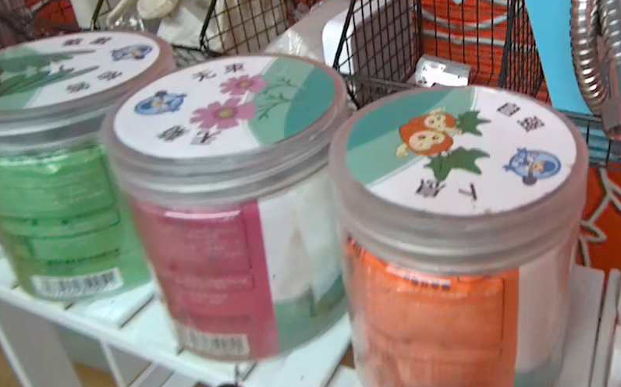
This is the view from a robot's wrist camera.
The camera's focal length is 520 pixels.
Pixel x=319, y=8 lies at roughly 41.6 cm from the camera.
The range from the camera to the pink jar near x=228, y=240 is 19.5 cm.
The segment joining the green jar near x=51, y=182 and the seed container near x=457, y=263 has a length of 16.8 cm.
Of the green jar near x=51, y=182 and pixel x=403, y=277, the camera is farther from the green jar near x=51, y=182.
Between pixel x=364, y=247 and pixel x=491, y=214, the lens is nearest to pixel x=491, y=214.
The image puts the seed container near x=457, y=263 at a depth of 14.1 cm.
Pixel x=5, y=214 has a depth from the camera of 25.5 cm.
